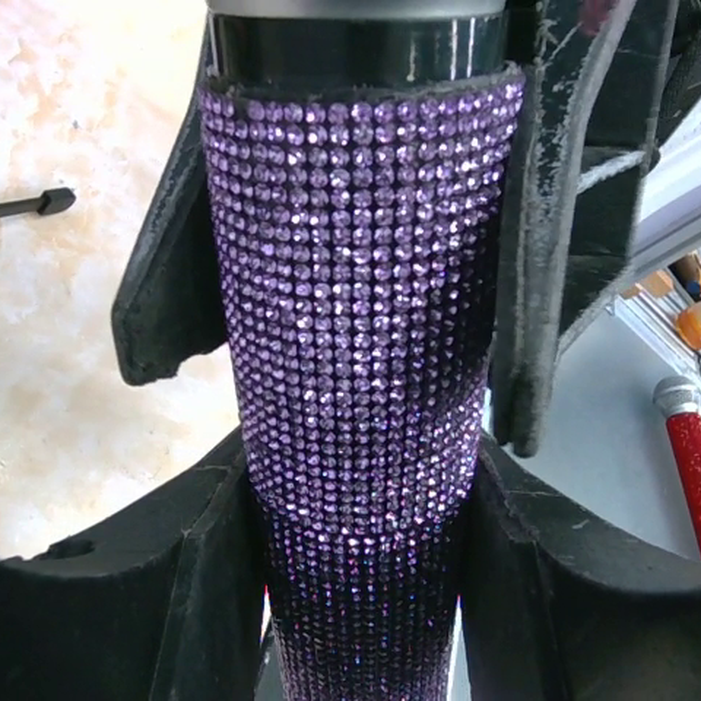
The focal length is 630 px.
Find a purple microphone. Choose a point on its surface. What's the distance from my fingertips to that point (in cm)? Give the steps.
Where the fingertips would meet: at (359, 432), depth ≈ 14.9 cm
Purple microphone: at (359, 98), depth ≈ 6.5 cm
Ahead = object depth − fingertip depth = 6.5 − 14.9 = -8.4 cm
Right of the fingertips ≈ 0.0 cm
Down from the fingertips ≈ -4.5 cm
Distance = √(ahead² + right² + down²) = √((-8.4)² + 0.0² + (-4.5)²) = 9.5 cm
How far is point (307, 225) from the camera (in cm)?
7.1
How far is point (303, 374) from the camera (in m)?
0.081
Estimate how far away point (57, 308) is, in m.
0.342
